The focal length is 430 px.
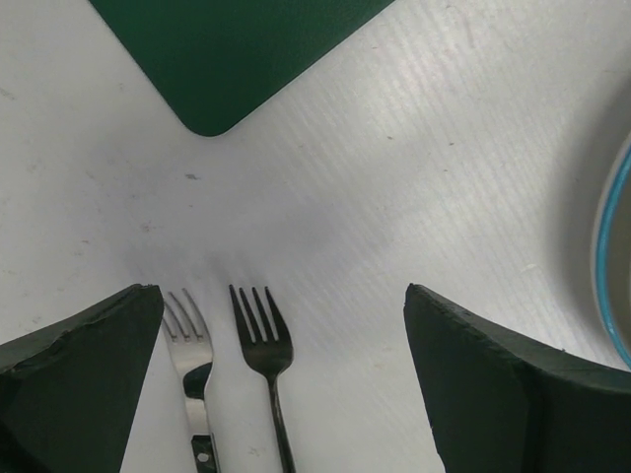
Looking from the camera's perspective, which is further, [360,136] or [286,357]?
[286,357]

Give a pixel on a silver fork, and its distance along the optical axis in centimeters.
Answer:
(190, 365), 22.4 centimeters

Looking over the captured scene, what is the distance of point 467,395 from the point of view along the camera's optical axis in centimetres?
10.0

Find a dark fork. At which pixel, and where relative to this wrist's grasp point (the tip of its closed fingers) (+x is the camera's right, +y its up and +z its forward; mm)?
[259, 335], offset (-16, -26, 68)

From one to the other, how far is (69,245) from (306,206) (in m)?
0.120

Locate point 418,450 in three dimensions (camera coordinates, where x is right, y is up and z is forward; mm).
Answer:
(58, -122, 243)

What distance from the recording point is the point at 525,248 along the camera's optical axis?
20.2cm

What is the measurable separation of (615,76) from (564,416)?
16.4cm

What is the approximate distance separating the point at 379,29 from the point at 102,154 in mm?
132

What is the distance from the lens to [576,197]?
7.63 inches

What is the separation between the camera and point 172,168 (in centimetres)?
19.1

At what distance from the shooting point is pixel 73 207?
0.198m

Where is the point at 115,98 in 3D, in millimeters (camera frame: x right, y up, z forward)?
(-87, 60, 181)

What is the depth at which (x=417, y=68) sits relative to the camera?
0.177 m

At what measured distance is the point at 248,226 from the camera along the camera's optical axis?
20.0 cm

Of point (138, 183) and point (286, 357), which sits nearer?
point (138, 183)

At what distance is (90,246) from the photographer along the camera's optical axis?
204 mm

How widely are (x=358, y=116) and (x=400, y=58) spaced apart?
28 mm
